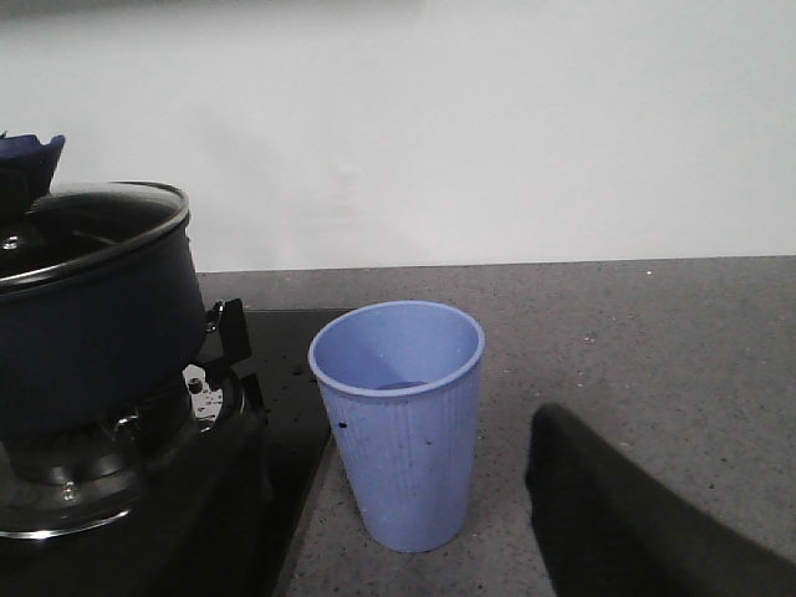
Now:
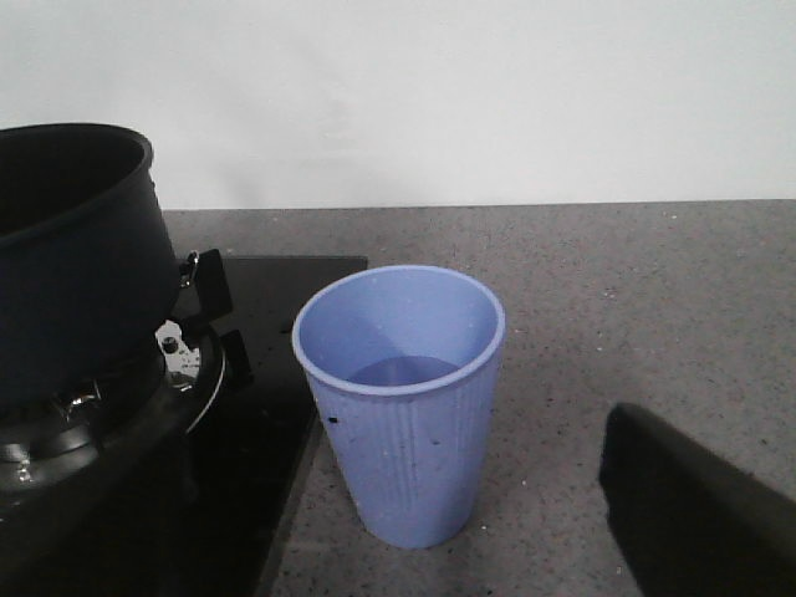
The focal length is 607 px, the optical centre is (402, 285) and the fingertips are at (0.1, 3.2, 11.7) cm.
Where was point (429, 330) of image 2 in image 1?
[423, 356]
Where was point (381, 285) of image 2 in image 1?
[382, 317]
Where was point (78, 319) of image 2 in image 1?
[128, 348]
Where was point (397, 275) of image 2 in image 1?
[396, 309]
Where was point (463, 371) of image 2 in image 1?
[449, 377]
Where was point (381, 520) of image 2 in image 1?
[384, 523]
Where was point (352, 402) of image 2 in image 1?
[358, 405]
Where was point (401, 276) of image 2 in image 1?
[399, 309]
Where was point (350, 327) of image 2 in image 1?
[356, 353]
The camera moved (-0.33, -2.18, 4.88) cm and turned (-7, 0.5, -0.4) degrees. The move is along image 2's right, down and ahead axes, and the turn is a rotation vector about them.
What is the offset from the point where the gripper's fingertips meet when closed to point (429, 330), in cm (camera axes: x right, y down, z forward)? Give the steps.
Match in image 1: (423, 356)
Lens distortion: small
Corrected for the turn = (423, 356) rotated by (7, -0.5, 0.4) degrees = (417, 282)
Disparity in y = 282 - 330 = -48 px
Pixels from centre = 282 - 285 = -3 px
Depth = (focal length * move down - pixels from centre * move ahead) / disparity = (607 * (-2.18) - (-3) * 4.88) / (-48) = (-1323.26 - (-14.64)) / (-48) = -1308.62 / (-48) = 27.3 cm
Right of the camera = (x - centre x) * depth / focal length = (429 - 402) * 27.3 / 607 = 1.2 cm
Down from the camera = (y - centre y) * depth / focal length = (330 - 285) * 27.3 / 607 = 2.0 cm
Offset = (right, down, depth) - fingertips = (1.2, 2.0, 27.3) - (0.1, 3.2, 11.7) = (1.1, -1.2, 15.6) cm
Between the fingers? no
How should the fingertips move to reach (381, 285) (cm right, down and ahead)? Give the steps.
Match in image 1: (382, 317)
Lens distortion: small
Corrected for the turn = (382, 317) rotated by (7, -0.5, 0.4) degrees = (377, 243)
Disparity in y = 243 - 285 = -42 px
Pixels from centre = 243 - 285 = -42 px
Depth = (focal length * move down - pixels from centre * move ahead) / disparity = (607 * (-2.18) - (-42) * 4.88) / (-42) = (-1323.26 - (-204.96)) / (-42) = -1118.3 / (-42) = 26.6 cm
Right of the camera = (x - centre x) * depth / focal length = (381 - 402) * 26.6 / 607 = -0.9 cm
Down from the camera = (y - centre y) * depth / focal length = (285 - 285) * 26.6 / 607 = 0.0 cm
Offset = (right, down, depth) - fingertips = (-0.9, 0.0, 26.6) - (0.1, 3.2, 11.7) = (-1.0, -3.2, 14.9) cm
Between the fingers? no
